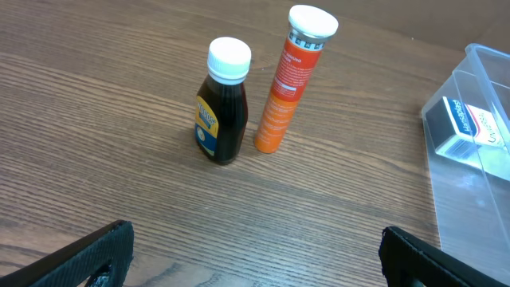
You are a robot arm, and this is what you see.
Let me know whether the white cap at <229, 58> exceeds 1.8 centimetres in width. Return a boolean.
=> true
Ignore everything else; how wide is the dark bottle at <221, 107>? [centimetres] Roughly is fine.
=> 4 centimetres
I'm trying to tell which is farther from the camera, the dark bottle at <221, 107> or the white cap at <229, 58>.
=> the dark bottle
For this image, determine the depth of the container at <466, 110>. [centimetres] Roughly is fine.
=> 27 centimetres
